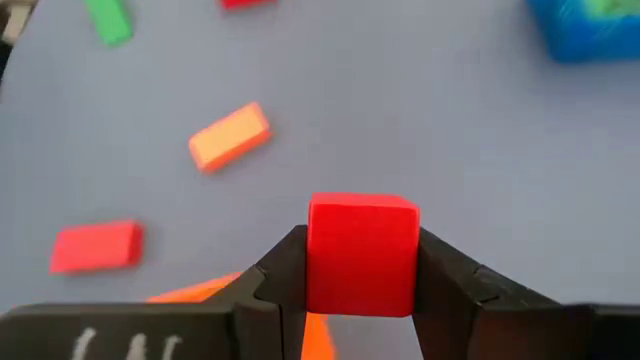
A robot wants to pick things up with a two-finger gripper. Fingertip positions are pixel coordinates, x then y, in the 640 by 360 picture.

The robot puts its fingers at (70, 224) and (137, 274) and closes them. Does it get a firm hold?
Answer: Yes

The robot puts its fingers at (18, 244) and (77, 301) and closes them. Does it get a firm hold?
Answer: No

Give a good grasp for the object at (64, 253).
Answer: [[97, 285], [106, 214]]

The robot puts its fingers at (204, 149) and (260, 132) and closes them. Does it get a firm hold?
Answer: No

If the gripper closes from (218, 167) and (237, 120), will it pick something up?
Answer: No

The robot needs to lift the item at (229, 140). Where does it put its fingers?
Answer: [[218, 113], [247, 170]]

